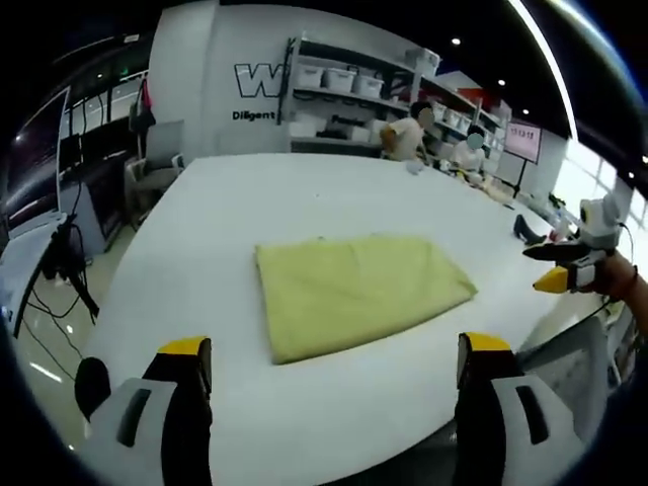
How far is the yellow garment at (354, 289) from where the picture was taken, in centimeters? Digits only. 32.2
How far off is the white table at (334, 192) from whoever took this picture, in centimeters? Digits only. 64.4
So how far away from us is point (297, 420) in this picture, in centimeters? Digits only. 15.7
I'm trying to figure out if point (477, 203) or point (260, 87) is closer to the camera. Which? point (477, 203)
In terms of depth, which comes first from the camera: point (260, 98) or point (408, 192)? point (408, 192)
